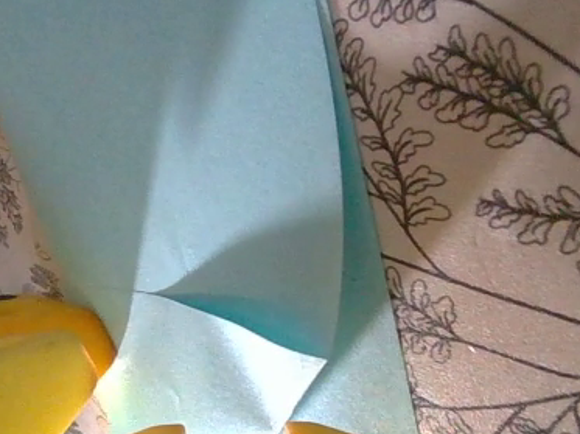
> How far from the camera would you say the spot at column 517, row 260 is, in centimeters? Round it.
7 centimeters from the camera.
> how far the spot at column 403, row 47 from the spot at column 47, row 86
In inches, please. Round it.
They're about 3 inches apart.
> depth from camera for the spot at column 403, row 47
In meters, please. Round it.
Somewhere near 0.07 meters.
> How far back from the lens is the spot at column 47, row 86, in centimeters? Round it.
Close to 12 centimeters.
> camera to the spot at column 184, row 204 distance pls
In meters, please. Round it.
0.10 meters, roughly.
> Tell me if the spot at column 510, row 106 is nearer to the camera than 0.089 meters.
Yes.
